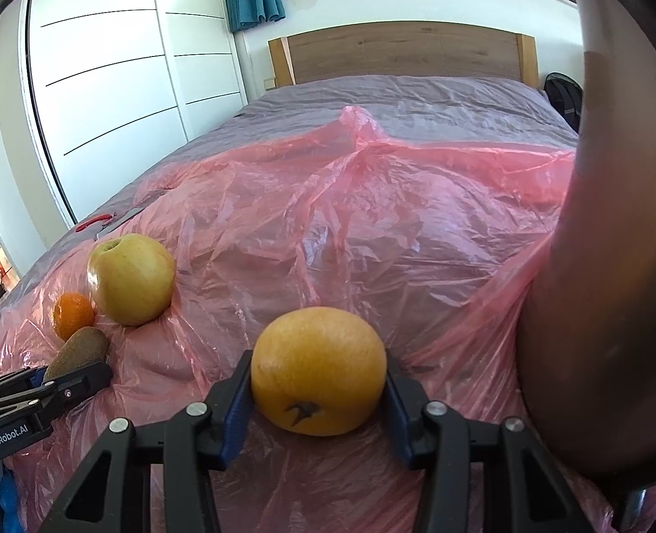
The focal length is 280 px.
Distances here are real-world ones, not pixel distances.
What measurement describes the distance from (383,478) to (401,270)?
96 millimetres

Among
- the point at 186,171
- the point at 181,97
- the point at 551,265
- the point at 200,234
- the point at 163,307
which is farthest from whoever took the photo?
the point at 181,97

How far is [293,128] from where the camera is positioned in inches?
20.67

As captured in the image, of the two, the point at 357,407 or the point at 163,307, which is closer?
the point at 357,407

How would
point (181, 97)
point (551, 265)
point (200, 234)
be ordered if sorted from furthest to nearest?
1. point (181, 97)
2. point (200, 234)
3. point (551, 265)

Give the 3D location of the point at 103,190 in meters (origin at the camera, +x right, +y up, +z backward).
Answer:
(-0.795, 0.290, -0.719)

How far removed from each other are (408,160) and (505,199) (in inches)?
3.76

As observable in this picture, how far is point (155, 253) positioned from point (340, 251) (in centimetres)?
12.1

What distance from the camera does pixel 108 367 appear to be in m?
0.12

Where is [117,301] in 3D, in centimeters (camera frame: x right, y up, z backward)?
(-13.5, -2.1, -13.9)

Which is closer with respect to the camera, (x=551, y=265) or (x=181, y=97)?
(x=551, y=265)

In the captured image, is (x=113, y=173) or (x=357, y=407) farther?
(x=113, y=173)

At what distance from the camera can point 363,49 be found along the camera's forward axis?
45.17 inches

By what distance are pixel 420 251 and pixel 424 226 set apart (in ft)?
0.08

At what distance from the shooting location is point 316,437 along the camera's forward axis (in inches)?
3.49

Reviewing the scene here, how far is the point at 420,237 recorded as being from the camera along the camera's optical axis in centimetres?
15.0

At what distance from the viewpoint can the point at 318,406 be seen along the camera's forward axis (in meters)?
0.08

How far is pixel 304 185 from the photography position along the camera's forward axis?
0.648ft

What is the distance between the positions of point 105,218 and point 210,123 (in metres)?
1.10

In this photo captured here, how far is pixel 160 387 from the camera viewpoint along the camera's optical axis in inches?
4.25

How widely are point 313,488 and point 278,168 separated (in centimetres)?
27.2

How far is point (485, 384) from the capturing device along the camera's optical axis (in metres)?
0.09

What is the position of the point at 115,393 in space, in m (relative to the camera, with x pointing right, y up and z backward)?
(-0.120, -0.070, -0.109)
